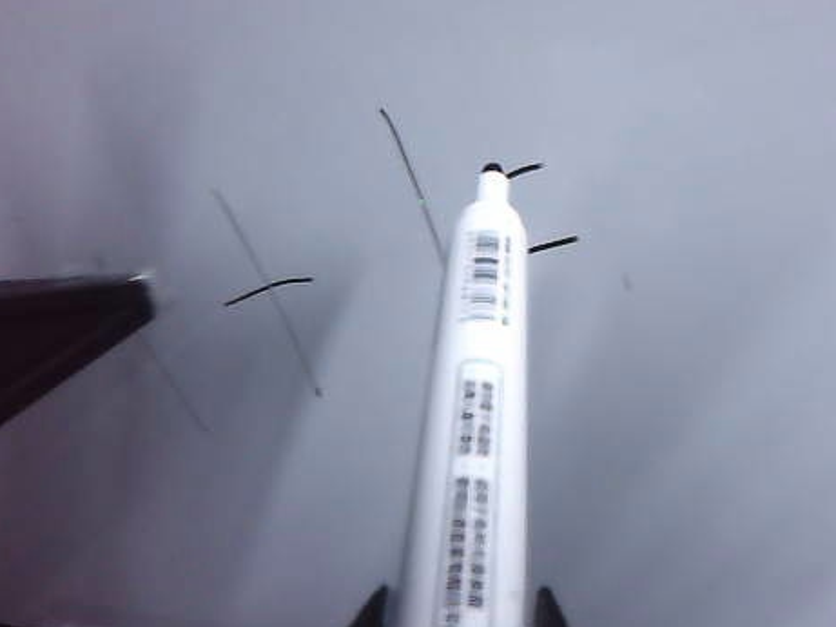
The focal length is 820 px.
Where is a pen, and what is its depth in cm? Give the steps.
Location: (468, 448)
Edge pixels: (422, 440), (527, 454)
Size in the image = sqrt((527 - 422)**2 + (454 - 440)**2) = 106 px
Physical size ~ 1.4 cm
Depth = focal length * physical size / size in the image = 820 * 1.4 / 106 = 10.8 cm
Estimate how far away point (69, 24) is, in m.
0.34
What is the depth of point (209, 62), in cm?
31.6
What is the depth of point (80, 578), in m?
0.63
